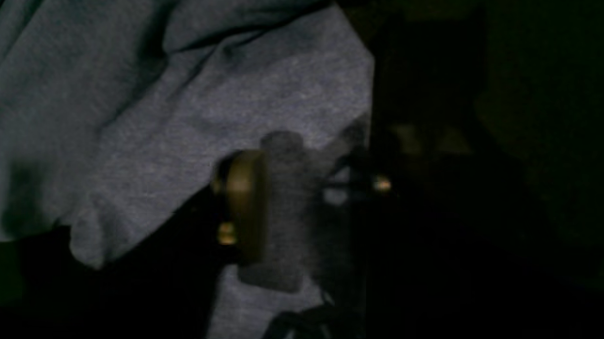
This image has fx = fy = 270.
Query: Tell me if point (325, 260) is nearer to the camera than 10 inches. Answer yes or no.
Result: yes
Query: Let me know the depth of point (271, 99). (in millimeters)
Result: I'd say 117 millimeters.
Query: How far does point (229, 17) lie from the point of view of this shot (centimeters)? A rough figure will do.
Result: I'd say 12 centimeters.
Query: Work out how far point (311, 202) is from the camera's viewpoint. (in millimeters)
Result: The camera is 117 millimeters from point (311, 202).
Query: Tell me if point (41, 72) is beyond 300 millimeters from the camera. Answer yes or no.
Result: no
